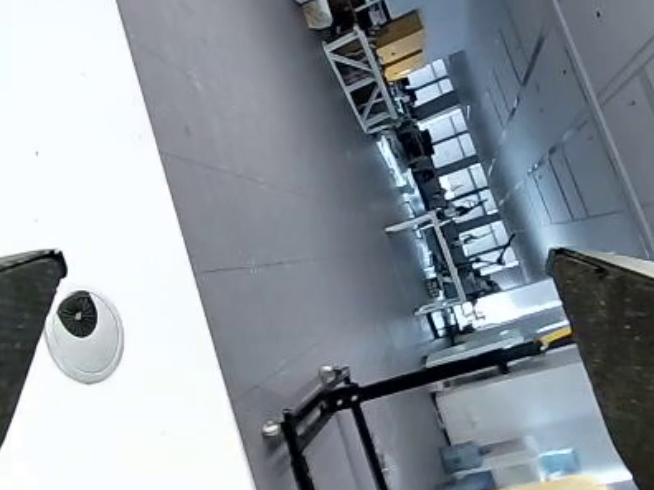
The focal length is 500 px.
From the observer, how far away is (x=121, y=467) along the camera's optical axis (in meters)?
0.25

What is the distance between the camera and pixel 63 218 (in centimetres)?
26.4

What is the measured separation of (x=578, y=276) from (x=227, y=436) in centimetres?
30.0

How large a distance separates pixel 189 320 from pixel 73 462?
0.420 ft

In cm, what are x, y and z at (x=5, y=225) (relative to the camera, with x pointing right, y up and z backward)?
(-15.2, 0.9, -22.8)

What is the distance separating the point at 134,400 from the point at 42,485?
0.227 feet

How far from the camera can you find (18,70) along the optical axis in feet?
0.87

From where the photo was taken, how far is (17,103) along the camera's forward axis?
258mm

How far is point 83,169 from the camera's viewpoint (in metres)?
0.29

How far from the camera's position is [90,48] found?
0.33 meters

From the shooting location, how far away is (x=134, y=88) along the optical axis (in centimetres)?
36.8

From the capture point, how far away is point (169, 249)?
34.6cm

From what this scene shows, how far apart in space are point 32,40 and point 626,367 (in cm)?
32.9

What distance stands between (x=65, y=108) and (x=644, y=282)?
1.017 feet

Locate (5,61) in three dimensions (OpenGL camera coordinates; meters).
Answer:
(-0.173, 0.099, -0.258)

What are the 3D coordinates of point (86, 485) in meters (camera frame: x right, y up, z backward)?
(-0.111, -0.111, -0.227)

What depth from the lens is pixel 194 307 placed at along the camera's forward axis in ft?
1.16
